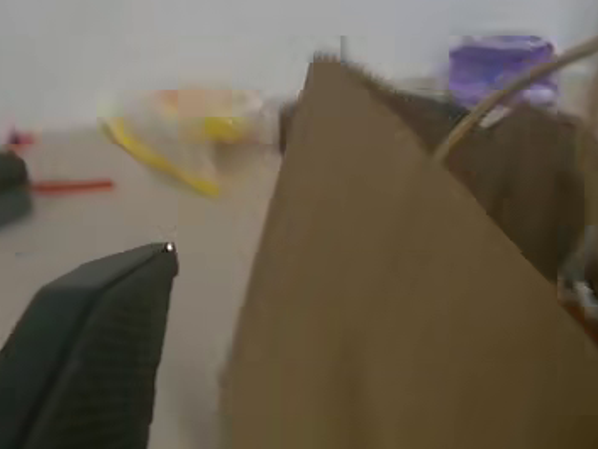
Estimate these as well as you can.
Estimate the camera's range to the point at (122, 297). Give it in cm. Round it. The camera is 8 centimeters from the point at (122, 297).
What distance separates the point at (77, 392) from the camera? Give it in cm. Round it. Depth: 7 centimeters.
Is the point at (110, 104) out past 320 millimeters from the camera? yes
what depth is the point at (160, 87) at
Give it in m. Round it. It's roughly 0.66 meters from the lens.
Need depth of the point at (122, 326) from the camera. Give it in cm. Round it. Maybe 8 centimeters.
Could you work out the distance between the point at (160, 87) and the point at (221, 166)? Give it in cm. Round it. Roughly 17 centimeters in a straight line.
